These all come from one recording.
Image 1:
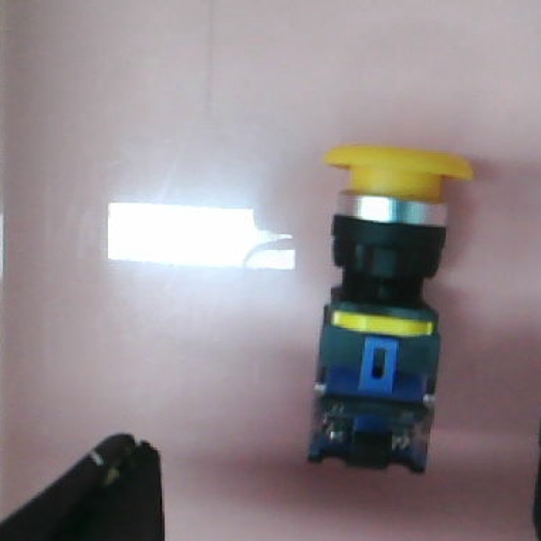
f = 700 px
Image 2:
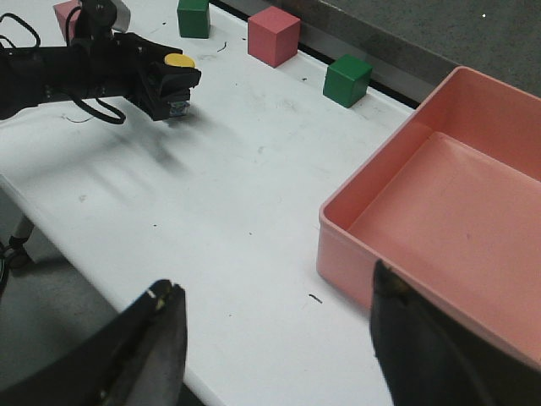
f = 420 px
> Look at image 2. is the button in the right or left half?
left
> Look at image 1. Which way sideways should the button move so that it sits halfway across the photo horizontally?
left
